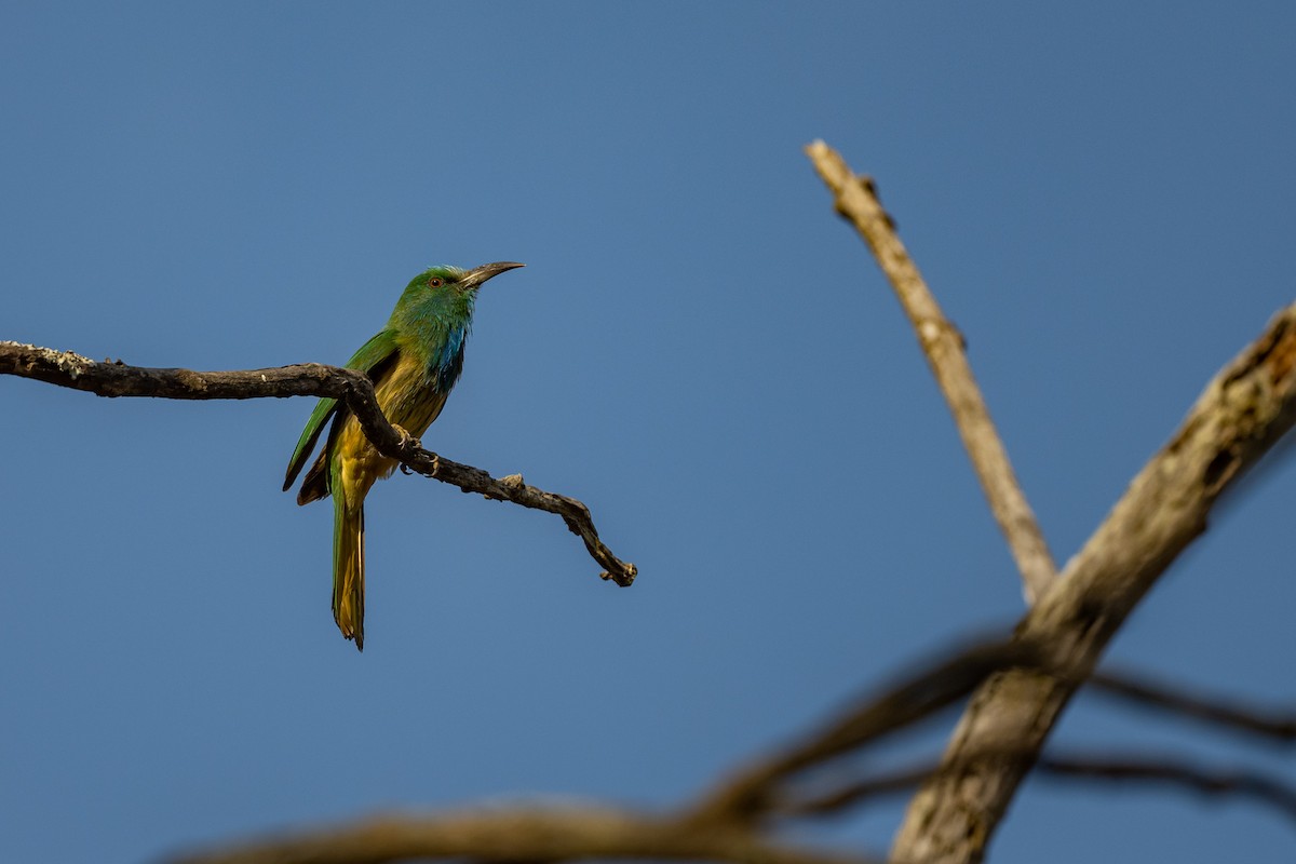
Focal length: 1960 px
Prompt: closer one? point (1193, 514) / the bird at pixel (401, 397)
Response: The closer one is point (1193, 514).

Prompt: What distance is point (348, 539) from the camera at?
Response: Around 135 cm.

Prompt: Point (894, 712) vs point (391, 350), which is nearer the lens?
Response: Point (894, 712) is closer.

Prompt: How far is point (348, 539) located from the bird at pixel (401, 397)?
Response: It comes to 11 cm.

